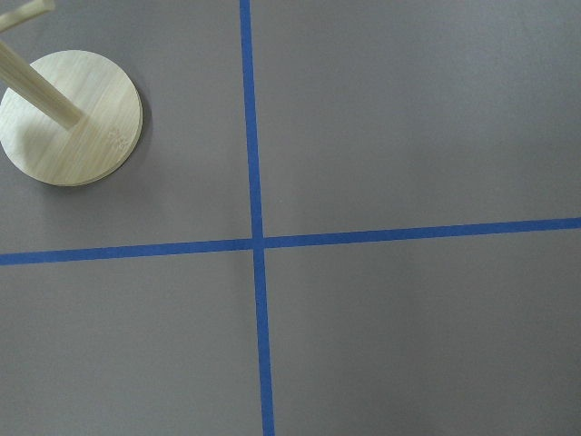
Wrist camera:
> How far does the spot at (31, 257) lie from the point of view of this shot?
It's roughly 37.8 cm from the lens.
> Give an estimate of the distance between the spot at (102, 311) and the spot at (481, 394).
They're about 34.5 cm apart.
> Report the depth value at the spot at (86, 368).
Looks like 36.8 cm.
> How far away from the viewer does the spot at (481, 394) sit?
Around 37.5 cm.
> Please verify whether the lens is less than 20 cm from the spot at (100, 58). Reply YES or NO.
NO
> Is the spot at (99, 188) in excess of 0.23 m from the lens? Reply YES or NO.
YES
